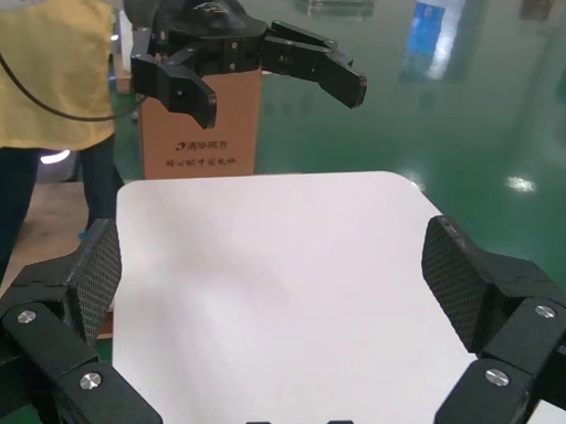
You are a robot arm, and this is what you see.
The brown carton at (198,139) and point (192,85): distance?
1384 mm
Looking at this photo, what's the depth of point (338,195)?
878 mm
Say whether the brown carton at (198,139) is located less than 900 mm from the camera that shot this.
no
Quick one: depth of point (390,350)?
603 mm
